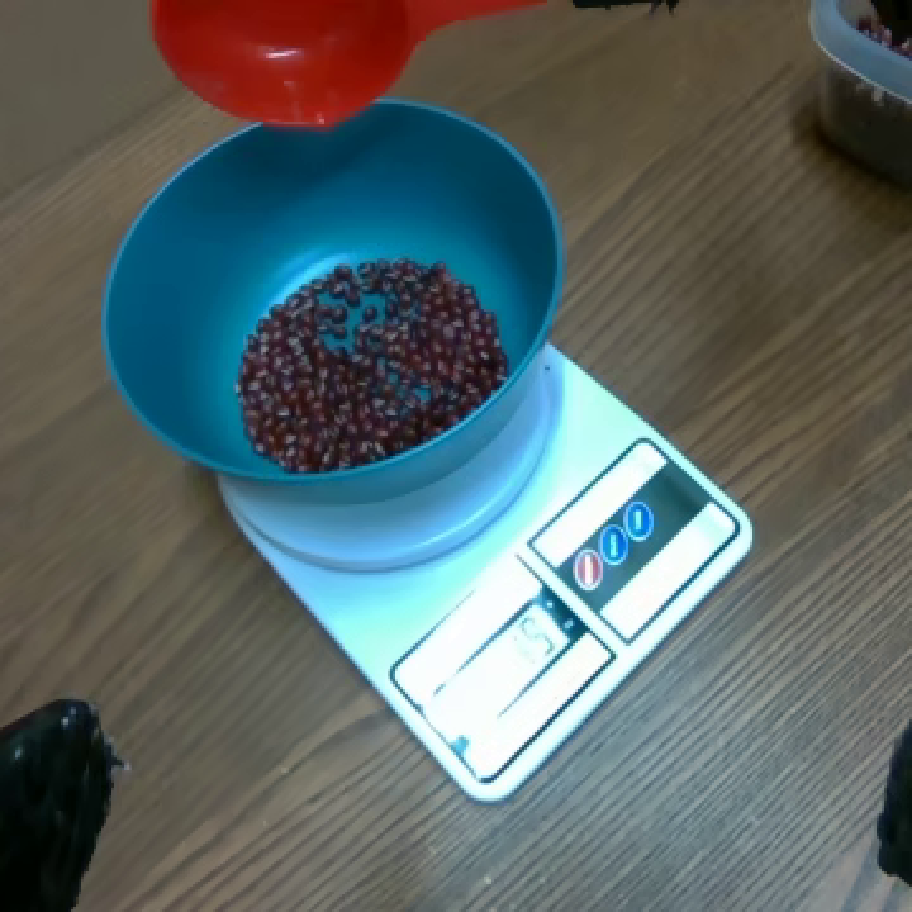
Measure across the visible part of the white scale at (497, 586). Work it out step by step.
True size ≈ 15.1 cm
Edges: (348, 654), (609, 393)
Apparent size = sqrt((609 - 348)^2 + (654 - 393)^2) = 369 px
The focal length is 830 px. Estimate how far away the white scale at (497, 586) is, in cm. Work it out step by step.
Distance from the camera = focal length * true size / apparent size = 830 * 15.1 / 369 = 34.0 cm
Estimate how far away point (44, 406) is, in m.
0.41
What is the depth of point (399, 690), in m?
0.31
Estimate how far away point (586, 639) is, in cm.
31.4
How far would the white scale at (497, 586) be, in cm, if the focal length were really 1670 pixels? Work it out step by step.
Distance from the camera = focal length * true size / apparent size = 1670 * 15.1 / 369 = 68.3 cm
